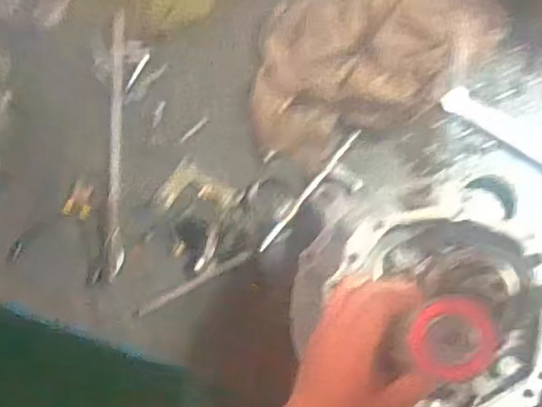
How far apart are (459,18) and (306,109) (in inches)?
8.49

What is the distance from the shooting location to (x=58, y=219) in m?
0.74

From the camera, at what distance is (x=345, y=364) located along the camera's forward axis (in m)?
0.42

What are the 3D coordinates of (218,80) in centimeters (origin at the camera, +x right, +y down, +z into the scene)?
(-7.4, -15.9, 81.9)

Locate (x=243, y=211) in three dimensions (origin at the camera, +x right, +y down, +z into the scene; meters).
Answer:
(-0.037, 0.012, 0.759)

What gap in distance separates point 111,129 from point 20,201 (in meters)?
0.15

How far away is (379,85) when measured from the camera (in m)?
0.81

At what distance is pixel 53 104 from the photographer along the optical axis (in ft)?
2.51

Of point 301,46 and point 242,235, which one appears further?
point 301,46

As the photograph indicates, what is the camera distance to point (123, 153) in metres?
0.77

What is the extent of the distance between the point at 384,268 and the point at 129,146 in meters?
0.37

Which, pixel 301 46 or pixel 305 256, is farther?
pixel 301 46

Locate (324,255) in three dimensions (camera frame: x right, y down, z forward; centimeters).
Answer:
(6.3, 6.6, 73.1)

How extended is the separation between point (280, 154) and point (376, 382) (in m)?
0.44

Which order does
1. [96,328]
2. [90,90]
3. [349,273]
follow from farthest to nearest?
[90,90] > [96,328] > [349,273]

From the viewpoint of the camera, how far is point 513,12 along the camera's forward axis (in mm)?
836

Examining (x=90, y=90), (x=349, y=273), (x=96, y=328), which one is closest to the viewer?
(x=349, y=273)

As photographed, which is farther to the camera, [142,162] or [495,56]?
[495,56]

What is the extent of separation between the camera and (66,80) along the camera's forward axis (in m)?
0.78

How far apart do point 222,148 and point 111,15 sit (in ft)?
0.74

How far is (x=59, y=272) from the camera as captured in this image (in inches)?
28.27

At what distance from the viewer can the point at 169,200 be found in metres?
0.76

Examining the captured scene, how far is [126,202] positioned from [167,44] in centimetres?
22.0
